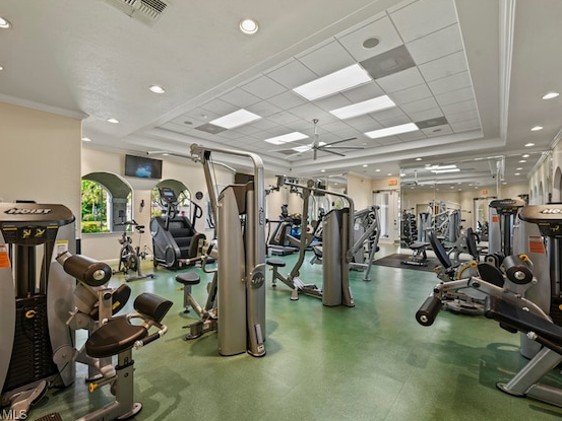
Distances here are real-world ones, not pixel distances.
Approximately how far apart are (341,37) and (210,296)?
3.40 meters

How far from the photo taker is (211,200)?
8.79 feet

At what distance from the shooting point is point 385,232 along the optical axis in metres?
12.8

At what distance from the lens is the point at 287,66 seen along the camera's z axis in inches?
147

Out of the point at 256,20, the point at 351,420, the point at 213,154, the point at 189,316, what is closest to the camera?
the point at 351,420

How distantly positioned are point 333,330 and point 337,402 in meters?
1.22

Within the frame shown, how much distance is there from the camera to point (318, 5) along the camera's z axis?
7.54 feet

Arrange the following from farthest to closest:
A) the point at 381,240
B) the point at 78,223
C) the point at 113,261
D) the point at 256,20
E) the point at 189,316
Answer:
the point at 381,240, the point at 113,261, the point at 78,223, the point at 189,316, the point at 256,20

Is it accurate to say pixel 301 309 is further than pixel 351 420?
Yes

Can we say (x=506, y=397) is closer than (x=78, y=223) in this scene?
Yes

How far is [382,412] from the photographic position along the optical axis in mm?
1817

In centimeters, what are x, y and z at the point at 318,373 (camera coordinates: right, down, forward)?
(32, 137, 225)

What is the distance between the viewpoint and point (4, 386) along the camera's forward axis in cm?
179

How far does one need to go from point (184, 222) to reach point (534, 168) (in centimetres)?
1168

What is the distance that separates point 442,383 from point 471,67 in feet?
11.9

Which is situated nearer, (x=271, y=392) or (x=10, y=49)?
(x=271, y=392)

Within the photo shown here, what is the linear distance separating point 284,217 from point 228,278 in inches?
207

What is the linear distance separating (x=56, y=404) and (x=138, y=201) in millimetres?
6523

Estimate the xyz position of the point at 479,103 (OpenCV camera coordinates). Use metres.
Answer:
(3.34, -1.80, 4.52)

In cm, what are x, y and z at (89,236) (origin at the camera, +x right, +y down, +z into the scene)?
(-478, 66, 676)

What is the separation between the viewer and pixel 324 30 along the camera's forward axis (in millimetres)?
2638

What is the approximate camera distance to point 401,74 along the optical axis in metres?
3.95

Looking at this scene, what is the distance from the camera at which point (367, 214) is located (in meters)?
6.44
